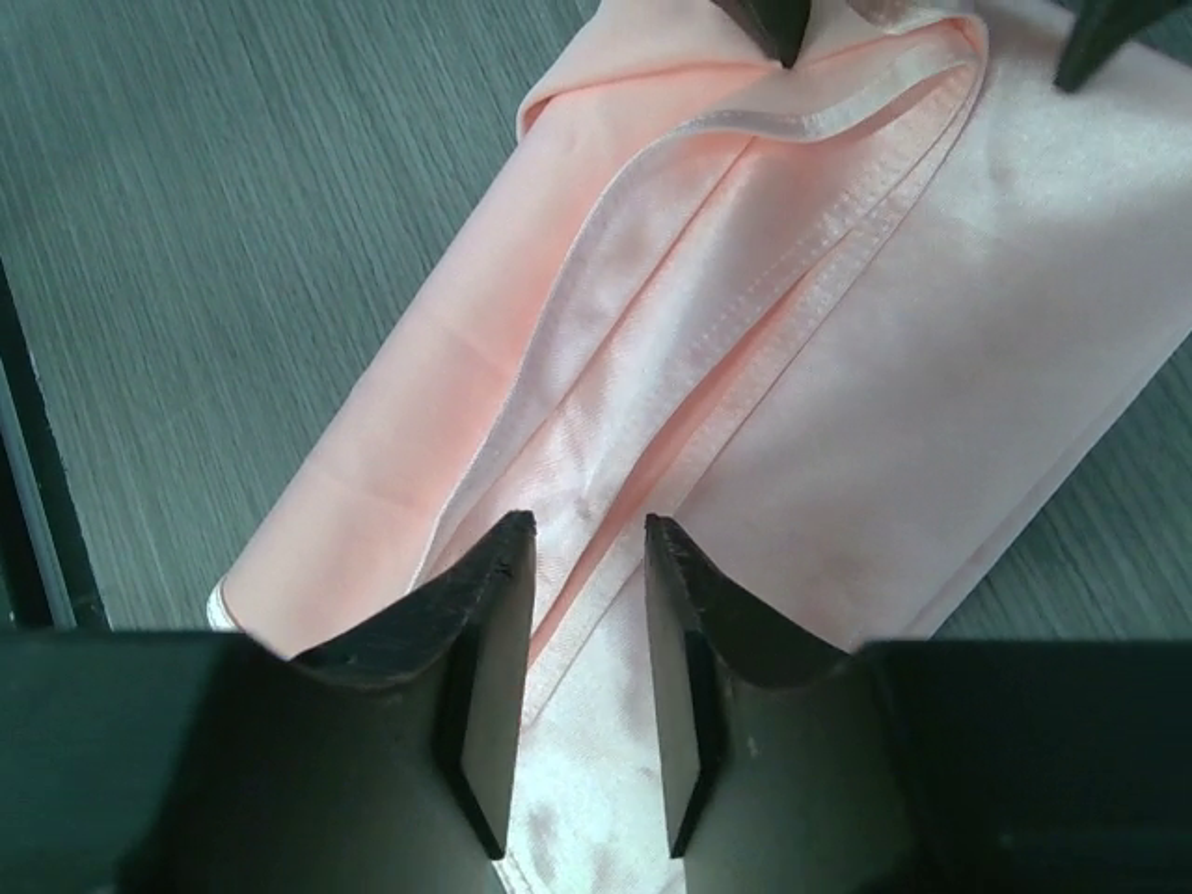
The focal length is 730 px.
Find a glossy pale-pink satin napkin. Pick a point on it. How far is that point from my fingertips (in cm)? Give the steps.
Where the fingertips would meet: pixel (585, 534), depth ≈ 14.9 cm
Glossy pale-pink satin napkin: pixel (822, 311), depth ≈ 17.5 cm
Forward = object depth - fingertip depth = 17.5 - 14.9 = 2.6 cm
Right of the fingertips ≈ 5.6 cm
Down from the fingertips ≈ -5.0 cm
Total distance = √(forward² + right² + down²) = √(2.6² + 5.6² + (-5.0)²) = 7.9 cm
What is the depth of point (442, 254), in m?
0.213
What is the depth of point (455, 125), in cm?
21.4
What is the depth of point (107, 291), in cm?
25.7
